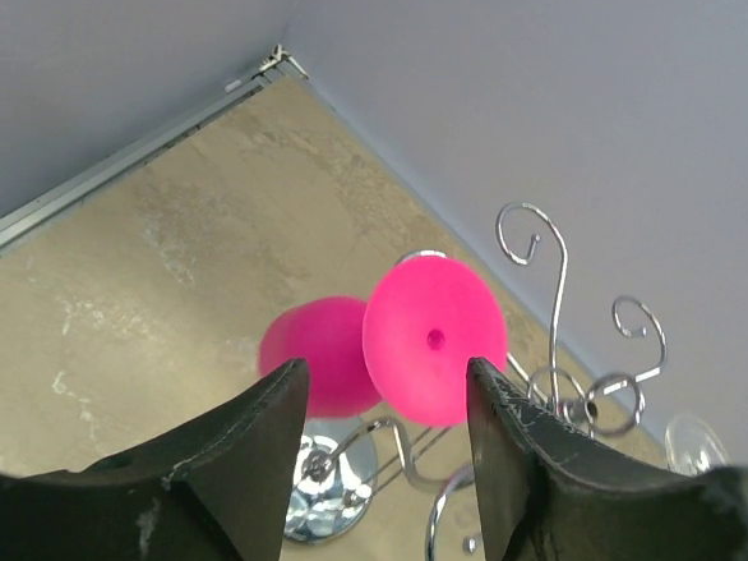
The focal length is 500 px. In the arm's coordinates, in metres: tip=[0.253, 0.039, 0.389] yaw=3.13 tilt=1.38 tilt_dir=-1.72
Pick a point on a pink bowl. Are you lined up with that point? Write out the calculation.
Pink bowl: at (432, 317)
Going straight down, the gripper lands at: (149, 488)
Gap right in the picture: about 0.045 m
Gap up in the picture: about 0.044 m
Picture right, in the arm's axes = (cos(yaw), sin(yaw)) = (cos(3.13), sin(3.13)) = (-1.000, 0.012)
Picture up, in the arm's axes = (-sin(yaw), cos(yaw)) = (-0.012, -1.000)
Move = gap right * picture right + gap up * picture up = 0.045 * (-1.000, 0.012) + 0.044 * (-0.012, -1.000) = (-0.046, -0.043) m
Goal = tip + move = (0.253, 0.039) + (-0.046, -0.043) = (0.207, -0.004) m
Length of the move = sqrt((-0.046)^2 + (-0.043)^2) = 0.063 m
Lined up (within 0.02 m)? 0.063 >= 0.02, so no
